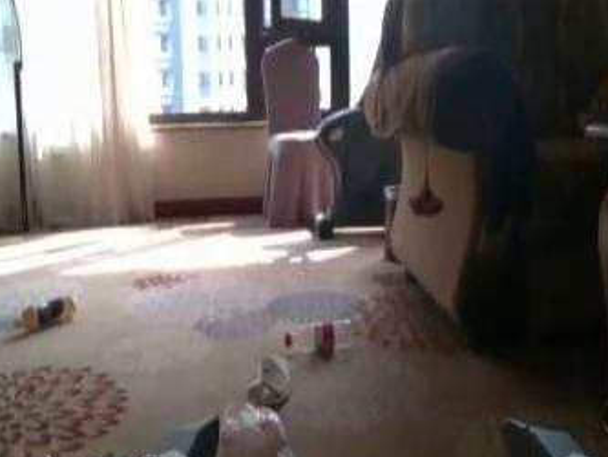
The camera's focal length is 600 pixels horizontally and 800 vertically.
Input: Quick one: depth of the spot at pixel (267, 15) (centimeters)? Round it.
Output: 420 centimeters
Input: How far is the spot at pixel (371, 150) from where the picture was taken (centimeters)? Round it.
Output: 337 centimeters
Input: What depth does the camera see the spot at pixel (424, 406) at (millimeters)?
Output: 1427 millimeters
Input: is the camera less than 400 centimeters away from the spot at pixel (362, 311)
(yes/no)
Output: Yes
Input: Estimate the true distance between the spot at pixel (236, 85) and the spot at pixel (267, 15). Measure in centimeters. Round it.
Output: 42 centimeters
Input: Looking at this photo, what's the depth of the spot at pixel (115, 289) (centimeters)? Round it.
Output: 247 centimeters
